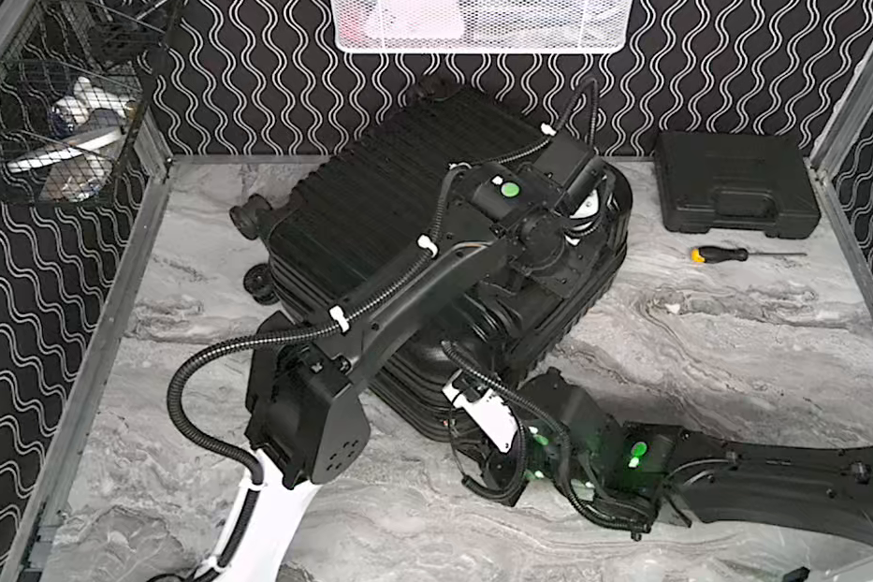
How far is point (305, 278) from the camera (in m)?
0.839
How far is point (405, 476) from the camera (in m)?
0.883
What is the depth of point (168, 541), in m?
0.834
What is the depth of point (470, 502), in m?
0.862
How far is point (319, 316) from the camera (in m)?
0.539
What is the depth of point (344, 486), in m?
0.872
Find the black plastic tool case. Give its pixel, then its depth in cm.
(749, 182), 112.6 cm
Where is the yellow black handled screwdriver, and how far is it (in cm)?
(702, 254), 107.7 cm
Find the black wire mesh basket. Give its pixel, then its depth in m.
(55, 110), 0.855 m
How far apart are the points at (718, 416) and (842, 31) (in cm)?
62.4
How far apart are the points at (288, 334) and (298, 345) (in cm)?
4.3
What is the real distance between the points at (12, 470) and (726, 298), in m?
0.996
